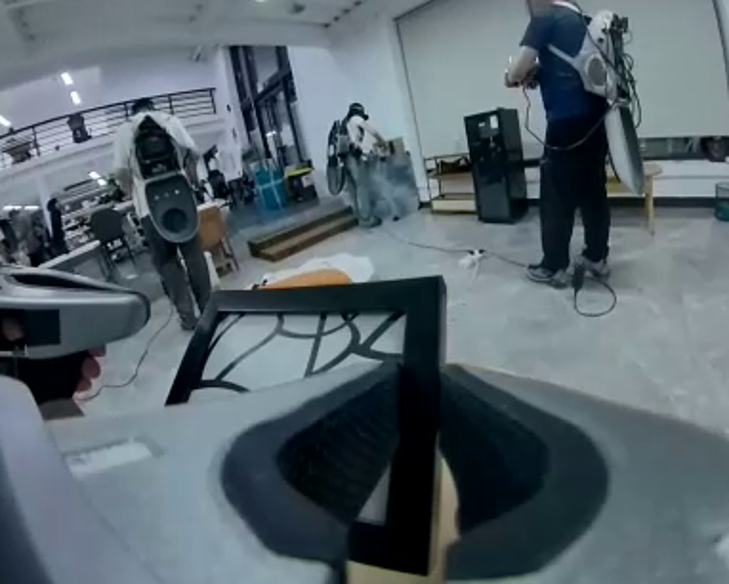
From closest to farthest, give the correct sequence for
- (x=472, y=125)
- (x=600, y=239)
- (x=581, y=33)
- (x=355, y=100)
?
(x=581, y=33) < (x=600, y=239) < (x=472, y=125) < (x=355, y=100)

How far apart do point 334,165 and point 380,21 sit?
2096 mm

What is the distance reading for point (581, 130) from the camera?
955 millimetres

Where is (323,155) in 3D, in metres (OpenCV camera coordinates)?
(-0.801, -2.396, 4.804)

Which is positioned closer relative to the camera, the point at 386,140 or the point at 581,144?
the point at 581,144

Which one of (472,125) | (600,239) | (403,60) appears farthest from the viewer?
(403,60)

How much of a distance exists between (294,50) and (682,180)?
5.972 m

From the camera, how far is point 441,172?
10.636 feet

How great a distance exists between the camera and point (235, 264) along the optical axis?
3317mm

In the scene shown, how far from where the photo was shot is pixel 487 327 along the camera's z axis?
4.557 ft

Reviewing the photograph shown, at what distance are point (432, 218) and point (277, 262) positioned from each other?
6.041 feet

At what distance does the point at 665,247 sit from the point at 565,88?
138.3 cm

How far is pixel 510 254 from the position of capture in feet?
6.398

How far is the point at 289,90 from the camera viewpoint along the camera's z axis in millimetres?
4974

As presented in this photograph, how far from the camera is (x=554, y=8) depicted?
2.358 feet

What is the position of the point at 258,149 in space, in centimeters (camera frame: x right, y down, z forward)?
(-286.0, -350.7, 676.8)

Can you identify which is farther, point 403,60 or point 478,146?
point 403,60

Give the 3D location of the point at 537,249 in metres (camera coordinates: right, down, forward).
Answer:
(1.286, -0.276, 1.908)

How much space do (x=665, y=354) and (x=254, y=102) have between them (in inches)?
315.04

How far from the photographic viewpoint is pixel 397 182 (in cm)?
345.9

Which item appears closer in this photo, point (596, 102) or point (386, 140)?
point (596, 102)

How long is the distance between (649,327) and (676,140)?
87.56 inches

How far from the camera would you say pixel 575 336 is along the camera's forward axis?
1.120 m
